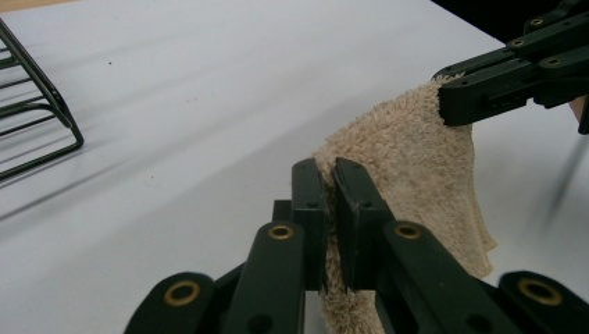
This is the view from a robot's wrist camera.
> The surface at (218, 91) is less than 0.1 m from camera, true?
nope
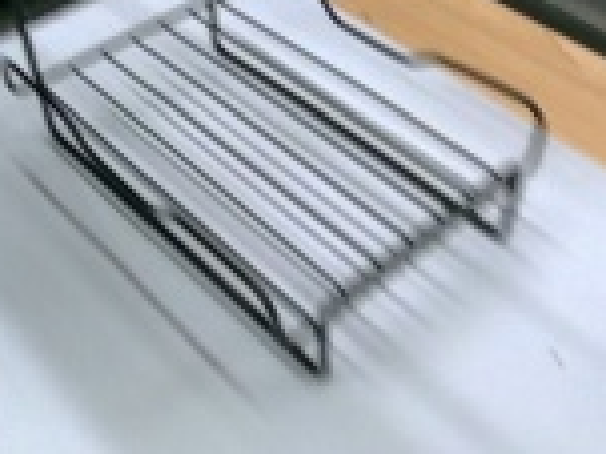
> The surface at (54, 411) is less than 0.2 m from camera, true?
nope
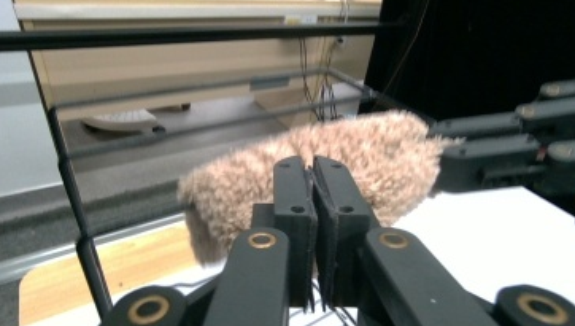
> The surface at (464, 191) is less than 0.07 m from camera, true?
nope
